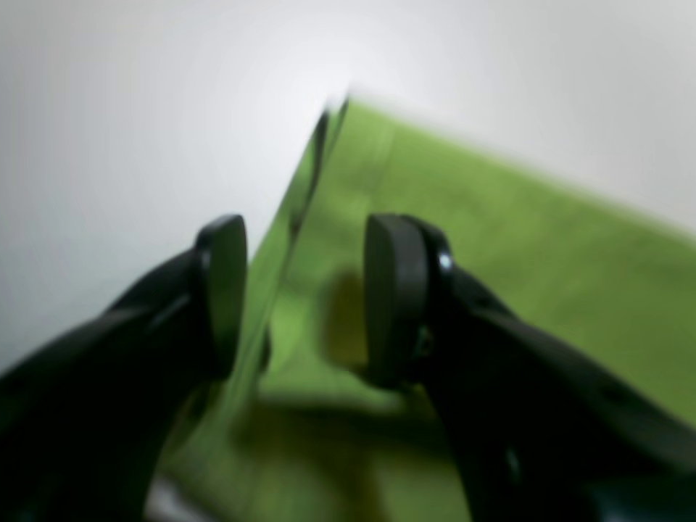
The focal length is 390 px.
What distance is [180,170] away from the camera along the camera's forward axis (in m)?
0.14

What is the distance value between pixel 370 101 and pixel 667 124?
132 millimetres

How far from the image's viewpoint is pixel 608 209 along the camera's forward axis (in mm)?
167

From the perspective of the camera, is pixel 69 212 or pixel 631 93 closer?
pixel 69 212

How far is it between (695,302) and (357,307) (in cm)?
13.6

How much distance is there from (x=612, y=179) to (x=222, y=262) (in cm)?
16.4

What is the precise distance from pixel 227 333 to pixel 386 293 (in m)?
0.04

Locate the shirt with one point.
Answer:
[491, 276]

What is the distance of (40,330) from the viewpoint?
0.12 meters

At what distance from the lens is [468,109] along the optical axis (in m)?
0.17

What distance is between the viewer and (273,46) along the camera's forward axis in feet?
0.52

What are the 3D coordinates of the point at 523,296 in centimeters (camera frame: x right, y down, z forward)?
(6.5, 1.3, 15.4)

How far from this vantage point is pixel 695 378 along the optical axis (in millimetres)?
163

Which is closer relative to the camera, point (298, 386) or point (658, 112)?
point (298, 386)

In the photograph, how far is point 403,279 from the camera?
8.7 cm

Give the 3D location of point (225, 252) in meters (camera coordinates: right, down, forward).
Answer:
(-0.031, -0.002, 0.097)

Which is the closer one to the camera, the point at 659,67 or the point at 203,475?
the point at 203,475

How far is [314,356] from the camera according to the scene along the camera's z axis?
0.448 feet
